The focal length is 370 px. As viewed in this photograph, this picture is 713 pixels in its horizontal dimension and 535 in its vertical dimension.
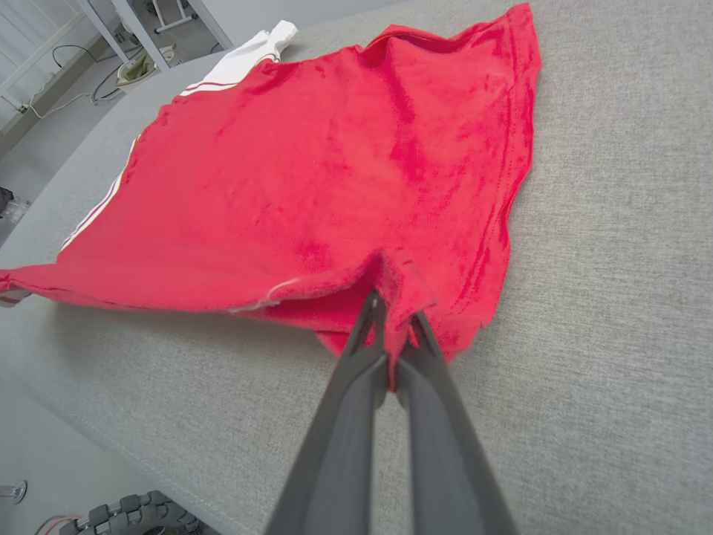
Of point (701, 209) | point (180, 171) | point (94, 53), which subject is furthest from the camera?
point (94, 53)

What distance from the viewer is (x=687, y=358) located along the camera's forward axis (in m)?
0.137

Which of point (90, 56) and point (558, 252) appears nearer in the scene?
point (558, 252)

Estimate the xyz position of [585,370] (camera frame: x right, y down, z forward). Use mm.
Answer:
(99, 45, 152)

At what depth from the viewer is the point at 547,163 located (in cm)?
20.0

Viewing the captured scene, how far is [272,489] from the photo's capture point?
203 mm

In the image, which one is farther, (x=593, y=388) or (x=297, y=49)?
(x=297, y=49)

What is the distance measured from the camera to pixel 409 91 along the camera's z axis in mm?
254

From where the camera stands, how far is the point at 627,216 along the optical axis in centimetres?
16.9

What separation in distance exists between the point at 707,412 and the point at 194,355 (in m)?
0.279

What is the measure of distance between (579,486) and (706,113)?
19.8 cm

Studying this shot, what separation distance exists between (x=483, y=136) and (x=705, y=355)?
0.511 ft

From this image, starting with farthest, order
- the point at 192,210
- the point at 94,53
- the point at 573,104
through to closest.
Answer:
the point at 94,53 > the point at 192,210 > the point at 573,104

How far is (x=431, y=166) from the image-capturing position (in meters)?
0.223

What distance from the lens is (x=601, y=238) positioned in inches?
6.69

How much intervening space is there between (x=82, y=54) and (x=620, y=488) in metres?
3.690

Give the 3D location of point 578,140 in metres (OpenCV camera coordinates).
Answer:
(0.126, -0.072, 0.198)

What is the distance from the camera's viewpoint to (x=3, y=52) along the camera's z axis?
2467mm

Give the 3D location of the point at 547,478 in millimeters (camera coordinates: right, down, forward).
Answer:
(79, 88, 145)

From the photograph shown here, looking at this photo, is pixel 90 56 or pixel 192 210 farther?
pixel 90 56

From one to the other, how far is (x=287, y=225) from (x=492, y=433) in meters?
0.175

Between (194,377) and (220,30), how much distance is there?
873 millimetres

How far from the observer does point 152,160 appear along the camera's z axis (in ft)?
1.293
